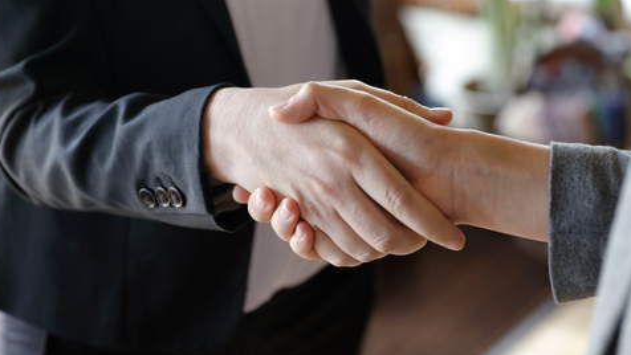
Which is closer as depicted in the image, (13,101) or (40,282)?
(13,101)

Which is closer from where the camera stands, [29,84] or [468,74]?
[29,84]

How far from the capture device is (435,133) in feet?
1.49

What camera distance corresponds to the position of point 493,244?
70.7 inches

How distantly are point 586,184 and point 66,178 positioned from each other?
12.0 inches

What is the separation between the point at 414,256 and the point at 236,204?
1.21 m

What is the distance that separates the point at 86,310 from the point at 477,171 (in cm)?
29

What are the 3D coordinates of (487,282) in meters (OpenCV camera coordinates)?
(0.36, 0.22, 1.64)

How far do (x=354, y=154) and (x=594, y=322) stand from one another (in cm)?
16

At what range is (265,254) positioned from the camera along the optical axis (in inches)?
23.1

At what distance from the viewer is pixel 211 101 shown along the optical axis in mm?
452

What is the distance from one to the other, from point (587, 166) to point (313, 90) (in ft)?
0.53

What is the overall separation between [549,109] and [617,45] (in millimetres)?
438

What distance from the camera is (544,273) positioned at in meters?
1.64

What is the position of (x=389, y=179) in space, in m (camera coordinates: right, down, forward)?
(0.04, 0.00, 0.44)

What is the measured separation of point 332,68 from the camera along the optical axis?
584 mm

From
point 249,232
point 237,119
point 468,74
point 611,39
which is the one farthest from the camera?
point 611,39

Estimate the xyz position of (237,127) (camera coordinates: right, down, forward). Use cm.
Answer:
(-4, -3, 45)

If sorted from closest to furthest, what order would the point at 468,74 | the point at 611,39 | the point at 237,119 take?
the point at 237,119
the point at 468,74
the point at 611,39

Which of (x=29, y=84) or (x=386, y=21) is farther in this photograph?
(x=386, y=21)

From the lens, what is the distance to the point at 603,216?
44cm

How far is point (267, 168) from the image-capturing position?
451 millimetres

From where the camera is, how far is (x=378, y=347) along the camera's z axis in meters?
1.50
